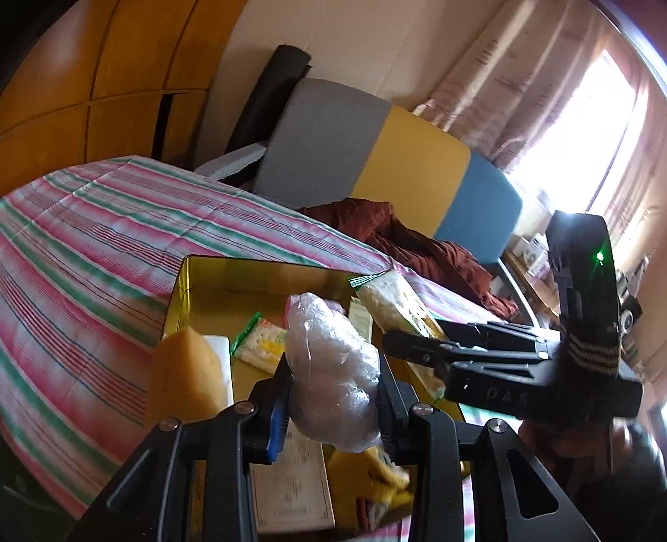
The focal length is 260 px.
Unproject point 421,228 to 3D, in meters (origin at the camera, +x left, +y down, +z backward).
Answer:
(-0.360, -0.255, -0.966)

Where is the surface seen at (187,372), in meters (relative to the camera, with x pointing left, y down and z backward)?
(0.083, 0.047, -0.126)

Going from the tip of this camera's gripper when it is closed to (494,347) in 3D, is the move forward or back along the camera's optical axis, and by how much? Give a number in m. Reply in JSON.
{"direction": "forward", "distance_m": 0.035}

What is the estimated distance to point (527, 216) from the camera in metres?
1.160

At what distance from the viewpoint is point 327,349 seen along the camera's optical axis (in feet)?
0.308

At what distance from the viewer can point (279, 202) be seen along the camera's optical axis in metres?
0.957

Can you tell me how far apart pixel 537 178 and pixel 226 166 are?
1604mm

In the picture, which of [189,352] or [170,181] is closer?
[189,352]

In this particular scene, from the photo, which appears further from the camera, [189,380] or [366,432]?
[189,380]

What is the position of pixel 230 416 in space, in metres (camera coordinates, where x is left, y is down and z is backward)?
(0.032, 0.039, -0.069)

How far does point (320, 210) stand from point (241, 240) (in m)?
0.278

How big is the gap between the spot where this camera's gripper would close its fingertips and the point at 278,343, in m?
0.131

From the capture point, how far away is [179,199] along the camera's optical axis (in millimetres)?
392

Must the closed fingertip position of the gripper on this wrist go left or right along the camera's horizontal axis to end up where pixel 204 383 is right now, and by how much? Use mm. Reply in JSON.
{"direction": "left", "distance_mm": 73}

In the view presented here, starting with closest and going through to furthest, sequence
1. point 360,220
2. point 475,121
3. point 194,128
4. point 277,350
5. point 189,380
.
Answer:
point 189,380
point 277,350
point 360,220
point 475,121
point 194,128

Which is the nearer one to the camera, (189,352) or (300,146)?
(189,352)

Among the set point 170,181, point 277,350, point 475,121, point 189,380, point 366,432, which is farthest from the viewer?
point 475,121

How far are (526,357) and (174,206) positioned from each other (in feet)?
1.658

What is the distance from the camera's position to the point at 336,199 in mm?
939

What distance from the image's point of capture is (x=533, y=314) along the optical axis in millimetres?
768

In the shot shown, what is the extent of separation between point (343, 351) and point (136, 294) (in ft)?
0.890

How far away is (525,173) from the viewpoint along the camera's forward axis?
3.393 feet

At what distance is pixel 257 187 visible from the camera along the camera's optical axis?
930mm

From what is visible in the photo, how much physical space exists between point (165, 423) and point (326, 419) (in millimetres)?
56

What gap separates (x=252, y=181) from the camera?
92.4 centimetres

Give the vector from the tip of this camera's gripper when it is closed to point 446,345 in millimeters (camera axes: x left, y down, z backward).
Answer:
(-69, -3, -10)

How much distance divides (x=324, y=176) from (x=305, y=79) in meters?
0.434
